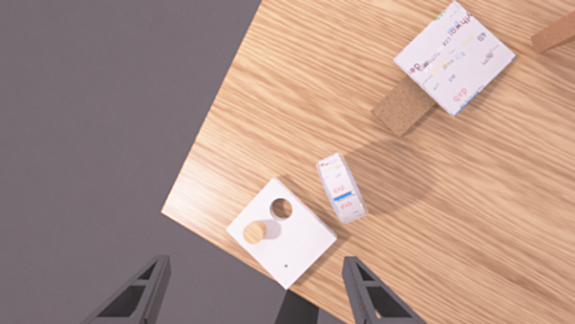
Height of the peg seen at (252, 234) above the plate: 2.5 cm
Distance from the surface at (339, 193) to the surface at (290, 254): 13.0 cm
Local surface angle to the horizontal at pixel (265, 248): 0°
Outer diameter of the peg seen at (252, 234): 2.8 cm
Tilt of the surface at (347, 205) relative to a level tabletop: 25°
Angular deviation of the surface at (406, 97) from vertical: 90°
